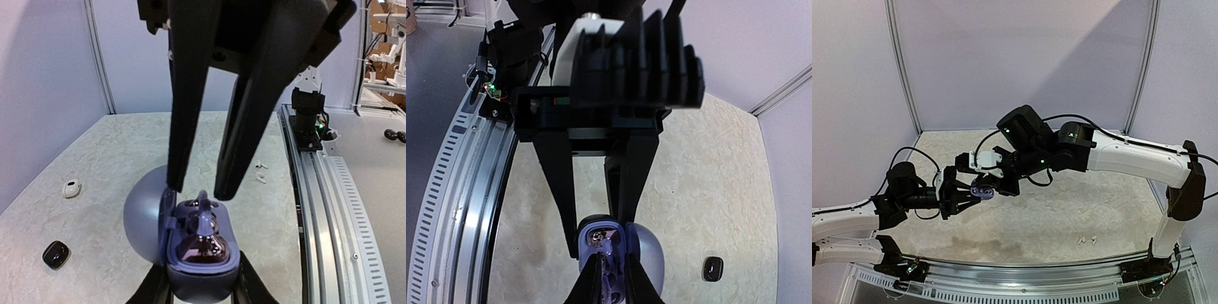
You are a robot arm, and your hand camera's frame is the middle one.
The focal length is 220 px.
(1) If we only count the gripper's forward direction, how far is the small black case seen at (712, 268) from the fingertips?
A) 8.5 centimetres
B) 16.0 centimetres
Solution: B
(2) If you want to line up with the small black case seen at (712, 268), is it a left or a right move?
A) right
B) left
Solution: A
